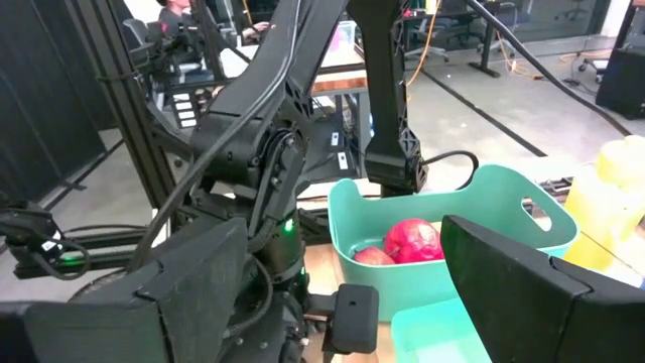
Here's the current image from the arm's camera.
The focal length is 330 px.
Question for the scene: gripper goes 110 millimeters ahead in its facing direction — is the apple @ x=370, y=256 still beyond it? Return a boolean.
Answer:
true
Question for the scene: gripper goes 100 millimeters ahead in its facing direction — is the translucent green bin @ x=413, y=285 still beyond it? Return a boolean.
Answer:
true
Which way should you move, and how far in each direction, so you point directly at the translucent green bin @ x=413, y=285?
Answer:
90 millimeters right, 173 millimeters down
what correction lines the end effector up with the apple @ x=370, y=256? horizontal and vertical
Answer:
55 millimeters right, 187 millimeters down
